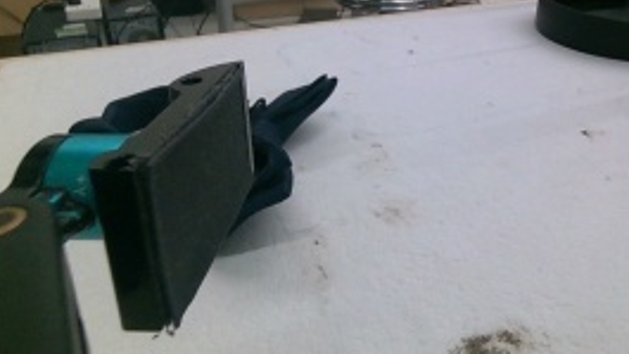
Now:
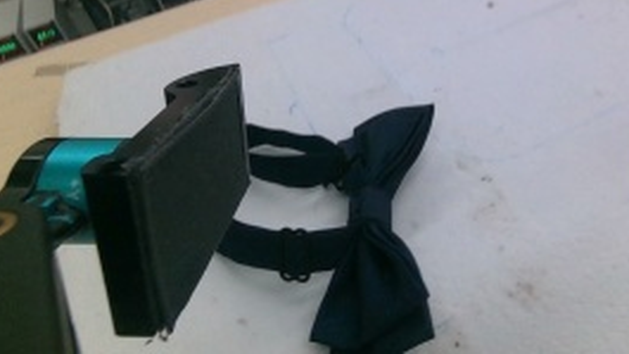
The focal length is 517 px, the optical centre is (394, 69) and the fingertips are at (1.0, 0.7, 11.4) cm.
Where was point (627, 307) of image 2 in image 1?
[484, 228]
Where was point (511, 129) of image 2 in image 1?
[408, 119]
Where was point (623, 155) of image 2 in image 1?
[502, 140]
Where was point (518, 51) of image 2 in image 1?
[427, 77]
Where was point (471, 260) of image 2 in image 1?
[346, 191]
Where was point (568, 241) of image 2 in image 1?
[440, 185]
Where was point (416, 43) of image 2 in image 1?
[339, 67]
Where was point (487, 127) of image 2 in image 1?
[387, 116]
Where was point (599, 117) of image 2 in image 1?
[488, 117]
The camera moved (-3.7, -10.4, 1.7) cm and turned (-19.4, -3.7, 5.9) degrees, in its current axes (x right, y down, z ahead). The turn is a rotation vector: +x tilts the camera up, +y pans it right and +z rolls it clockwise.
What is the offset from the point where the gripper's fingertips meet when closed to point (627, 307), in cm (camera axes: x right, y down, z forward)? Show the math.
Same point in image 1: (484, 228)
Lens distortion: small
Without the rotation = (484, 228) rotated by (19.4, 3.7, -5.9) degrees = (521, 38)
Parallax in y = 38 - 307 = -269 px
Pixels from centre = 38 - 69 = -31 px
Depth = (focal length * move down - pixels from centre * move ahead) / parallax = (517 * (-10.4) - (-31) * 1.7) / (-269) = (-5376.8 - (-52.7)) / (-269) = -5324.1 / (-269) = 19.8 cm
Right of the camera = (x - centre x) * depth / focal length = (627 - 394) * 19.8 / 517 = 8.9 cm
Down from the camera = (y - centre y) * depth / focal length = (307 - 69) * 19.8 / 517 = 9.1 cm
From the fingertips = (right, down, depth) - fingertips = (8.9, 9.1, 19.8) - (1.0, 0.7, 11.4) = (7.9, 8.4, 8.4) cm
Would closing now pinch that exact spot? no
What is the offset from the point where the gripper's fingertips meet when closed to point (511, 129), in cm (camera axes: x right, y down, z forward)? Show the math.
Same point in image 1: (408, 119)
Lens distortion: small
Without the rotation = (408, 119) rotated by (19.4, 3.7, -5.9) degrees = (439, -62)
Parallax in y = -62 - 129 = -191 px
Pixels from centre = -62 - 69 = -131 px
Depth = (focal length * move down - pixels from centre * move ahead) / parallax = (517 * (-10.4) - (-131) * 1.7) / (-191) = (-5376.8 - (-222.7)) / (-191) = -5154.1 / (-191) = 27.0 cm
Right of the camera = (x - centre x) * depth / focal length = (511 - 394) * 27.0 / 517 = 6.1 cm
Down from the camera = (y - centre y) * depth / focal length = (129 - 69) * 27.0 / 517 = 3.1 cm
From the fingertips = (right, down, depth) - fingertips = (6.1, 3.1, 27.0) - (1.0, 0.7, 11.4) = (5.1, 2.4, 15.6) cm
Would closing now pinch that exact spot? no
